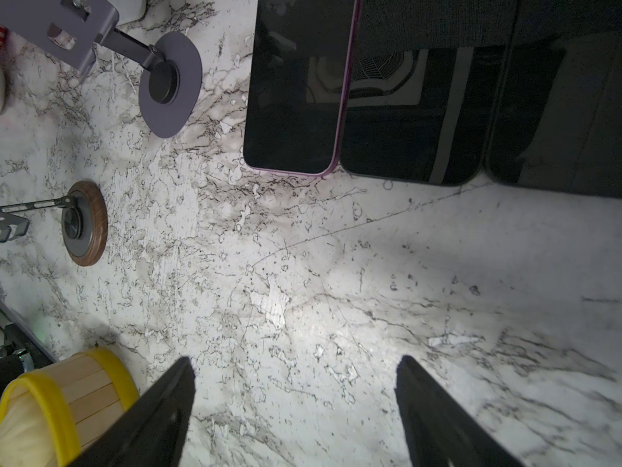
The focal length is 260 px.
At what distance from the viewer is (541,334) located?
0.13 meters

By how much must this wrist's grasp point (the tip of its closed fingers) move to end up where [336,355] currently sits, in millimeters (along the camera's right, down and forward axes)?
(23, 24, 72)

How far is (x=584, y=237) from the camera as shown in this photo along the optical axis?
11.9 centimetres

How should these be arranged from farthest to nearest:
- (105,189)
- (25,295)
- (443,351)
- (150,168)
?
(25,295) > (105,189) > (150,168) > (443,351)

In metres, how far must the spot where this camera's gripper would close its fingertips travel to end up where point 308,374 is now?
0.09

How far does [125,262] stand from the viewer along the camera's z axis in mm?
262

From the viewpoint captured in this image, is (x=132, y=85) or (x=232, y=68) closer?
(x=232, y=68)

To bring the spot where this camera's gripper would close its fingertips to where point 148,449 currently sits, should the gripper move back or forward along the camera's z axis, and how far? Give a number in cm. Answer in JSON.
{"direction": "back", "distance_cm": 3.0}

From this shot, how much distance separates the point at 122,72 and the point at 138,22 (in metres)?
0.05

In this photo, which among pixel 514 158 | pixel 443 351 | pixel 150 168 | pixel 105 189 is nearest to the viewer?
pixel 514 158

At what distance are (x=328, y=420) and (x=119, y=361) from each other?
0.783 feet

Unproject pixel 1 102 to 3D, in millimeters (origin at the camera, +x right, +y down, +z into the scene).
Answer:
(-499, -198, 377)

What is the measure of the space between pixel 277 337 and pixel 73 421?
199 millimetres

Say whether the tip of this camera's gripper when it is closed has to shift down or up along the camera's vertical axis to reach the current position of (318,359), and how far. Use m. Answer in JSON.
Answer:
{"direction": "down", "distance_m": 0.029}

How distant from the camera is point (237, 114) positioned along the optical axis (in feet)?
0.63

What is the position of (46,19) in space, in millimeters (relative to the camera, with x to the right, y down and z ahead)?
(-177, -134, 157)

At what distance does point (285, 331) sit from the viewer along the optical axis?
18.2 cm

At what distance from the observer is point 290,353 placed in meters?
0.18

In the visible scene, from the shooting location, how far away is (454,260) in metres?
0.14

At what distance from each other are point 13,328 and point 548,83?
667 millimetres

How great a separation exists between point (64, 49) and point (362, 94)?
21.5cm

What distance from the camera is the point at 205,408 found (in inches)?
8.65

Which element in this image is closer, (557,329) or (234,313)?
(557,329)

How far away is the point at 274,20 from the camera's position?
16.6 cm

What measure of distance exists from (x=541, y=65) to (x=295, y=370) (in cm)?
19.9

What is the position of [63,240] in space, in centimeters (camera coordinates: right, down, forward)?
(-30.2, 0.8, 29.8)

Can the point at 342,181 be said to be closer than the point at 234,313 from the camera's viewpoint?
Yes
